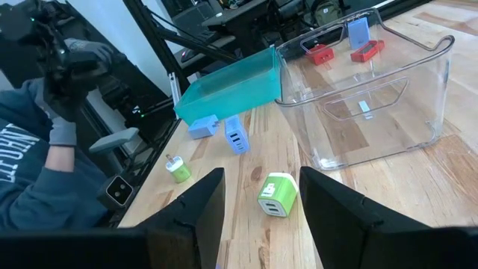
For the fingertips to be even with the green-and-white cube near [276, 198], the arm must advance 12 cm.
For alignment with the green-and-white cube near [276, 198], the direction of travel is right.
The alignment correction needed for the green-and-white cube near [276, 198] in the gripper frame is 2 cm right and 10 cm down.
